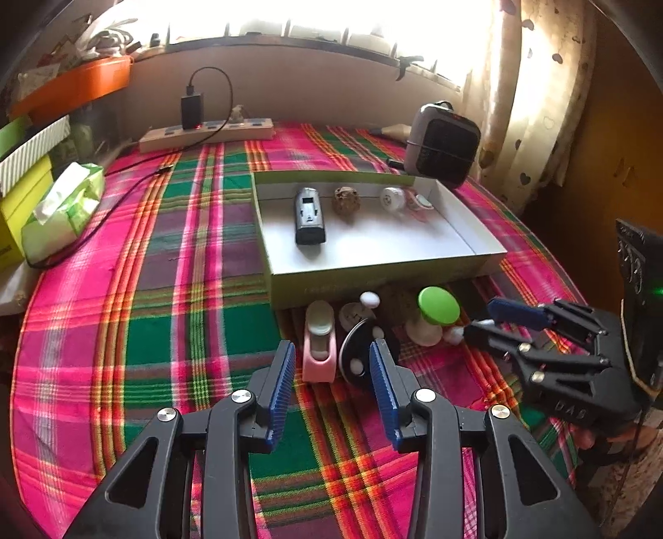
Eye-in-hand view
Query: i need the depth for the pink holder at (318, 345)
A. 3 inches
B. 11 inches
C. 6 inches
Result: C
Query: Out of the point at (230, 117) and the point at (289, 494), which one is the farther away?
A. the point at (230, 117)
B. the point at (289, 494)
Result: A
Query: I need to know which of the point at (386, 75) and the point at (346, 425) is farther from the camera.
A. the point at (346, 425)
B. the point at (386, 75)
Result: B
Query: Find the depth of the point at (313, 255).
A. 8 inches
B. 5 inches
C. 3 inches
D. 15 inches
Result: A
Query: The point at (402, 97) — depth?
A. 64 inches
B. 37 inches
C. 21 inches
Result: C
